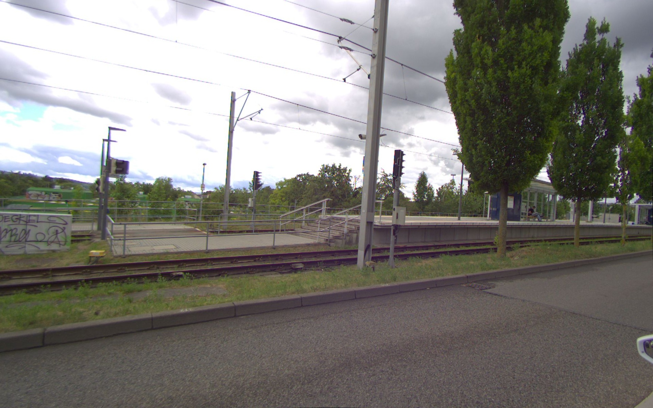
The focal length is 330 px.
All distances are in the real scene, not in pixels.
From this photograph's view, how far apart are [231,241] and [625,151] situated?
19112 mm

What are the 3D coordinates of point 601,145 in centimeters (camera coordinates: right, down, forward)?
(1060, -229, 1303)

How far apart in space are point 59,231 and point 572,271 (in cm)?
1528

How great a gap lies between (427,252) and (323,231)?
4.49 metres

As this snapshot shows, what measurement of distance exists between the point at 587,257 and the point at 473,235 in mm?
9103

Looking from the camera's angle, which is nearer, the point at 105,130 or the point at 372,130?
the point at 372,130

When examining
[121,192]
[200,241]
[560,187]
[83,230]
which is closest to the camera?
[200,241]

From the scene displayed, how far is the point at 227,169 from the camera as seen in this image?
62.9ft

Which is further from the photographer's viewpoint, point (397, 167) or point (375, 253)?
point (375, 253)

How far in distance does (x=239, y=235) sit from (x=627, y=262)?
1349cm

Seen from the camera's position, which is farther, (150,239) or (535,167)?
(150,239)

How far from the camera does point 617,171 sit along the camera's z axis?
1706cm

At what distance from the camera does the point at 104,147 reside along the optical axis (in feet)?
40.5

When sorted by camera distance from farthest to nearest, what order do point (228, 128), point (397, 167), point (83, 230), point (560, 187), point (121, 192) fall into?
1. point (121, 192)
2. point (228, 128)
3. point (83, 230)
4. point (560, 187)
5. point (397, 167)

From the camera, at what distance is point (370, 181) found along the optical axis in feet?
31.6

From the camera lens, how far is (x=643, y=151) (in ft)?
64.0

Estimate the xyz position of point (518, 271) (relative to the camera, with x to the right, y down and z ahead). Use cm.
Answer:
(468, 154, 828)

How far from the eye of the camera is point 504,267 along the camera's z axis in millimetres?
8018

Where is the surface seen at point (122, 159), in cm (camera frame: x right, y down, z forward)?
(-791, -174, 1283)

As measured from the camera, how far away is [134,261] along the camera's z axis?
29.6 feet

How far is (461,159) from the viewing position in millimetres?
11606

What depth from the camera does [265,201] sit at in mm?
30568

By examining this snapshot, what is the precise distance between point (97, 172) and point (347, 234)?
1132cm
